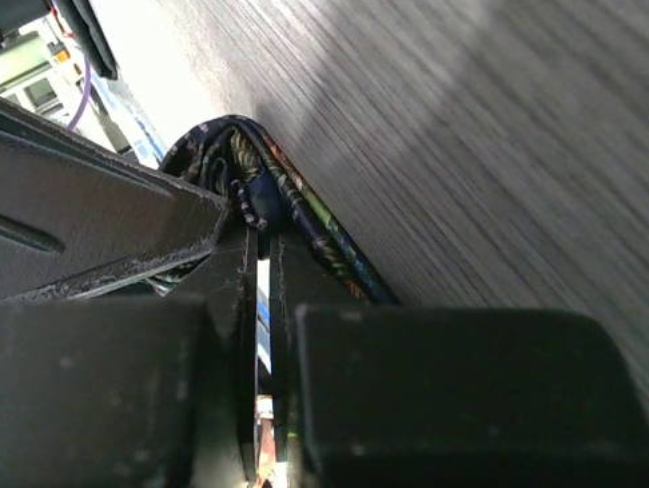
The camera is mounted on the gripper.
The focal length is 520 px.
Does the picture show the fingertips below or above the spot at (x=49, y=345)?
The fingertips appear above the spot at (x=49, y=345) in the picture.

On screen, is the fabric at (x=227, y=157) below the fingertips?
No.

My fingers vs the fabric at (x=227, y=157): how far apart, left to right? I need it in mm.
Probably 9 mm left.

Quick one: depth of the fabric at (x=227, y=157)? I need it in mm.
Estimated at 132 mm.

